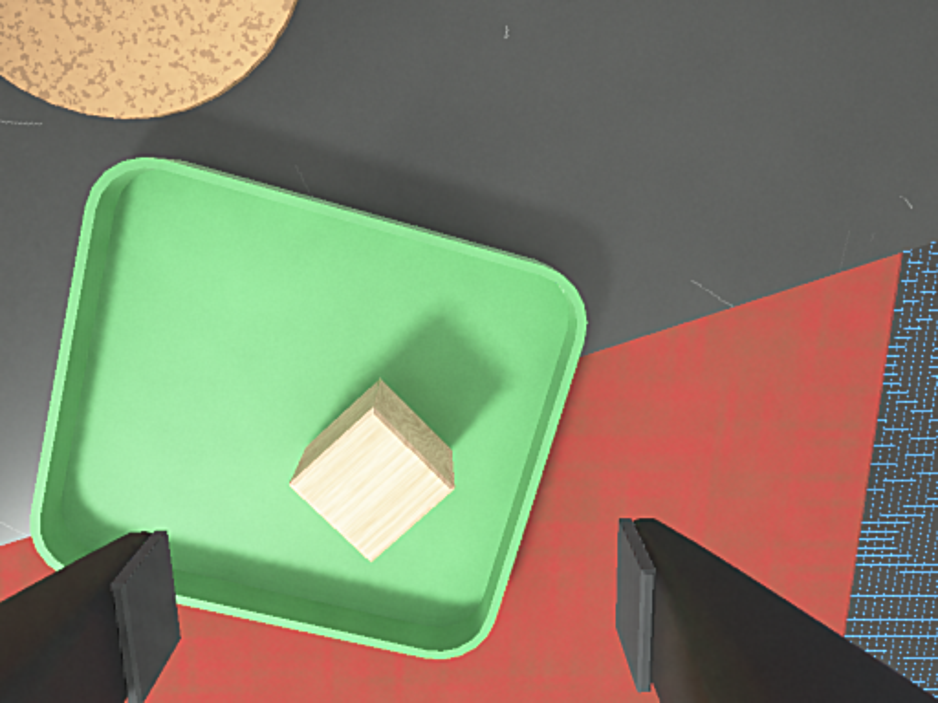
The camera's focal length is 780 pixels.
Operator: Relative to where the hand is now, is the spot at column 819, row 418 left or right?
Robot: I'm going with right.
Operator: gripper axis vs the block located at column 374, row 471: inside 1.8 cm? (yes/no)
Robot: No.
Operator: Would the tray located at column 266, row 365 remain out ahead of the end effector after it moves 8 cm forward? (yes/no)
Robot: Yes.
